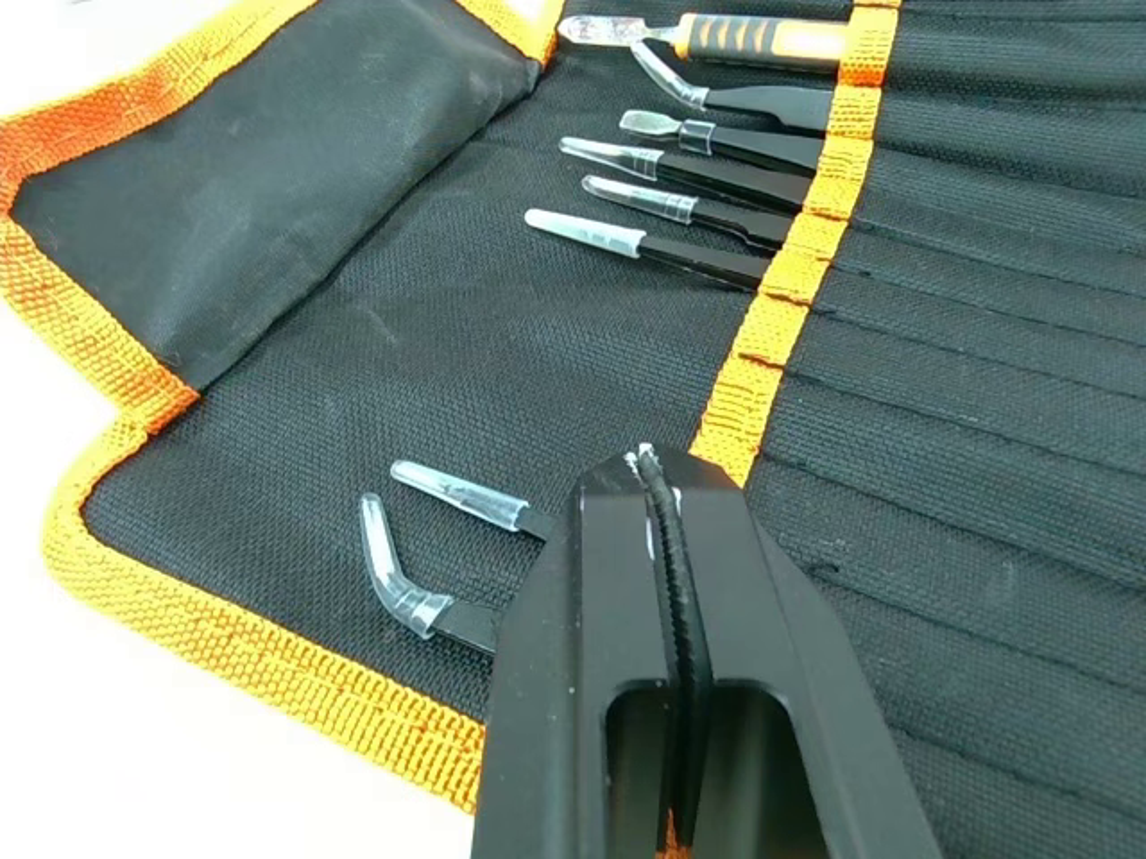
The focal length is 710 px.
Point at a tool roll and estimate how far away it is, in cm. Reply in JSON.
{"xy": [269, 233], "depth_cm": 13.9}
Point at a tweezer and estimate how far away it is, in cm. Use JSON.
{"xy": [738, 269], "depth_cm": 13.3}
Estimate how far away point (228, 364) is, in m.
0.127
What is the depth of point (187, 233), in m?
0.132
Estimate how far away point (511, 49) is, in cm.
18.0
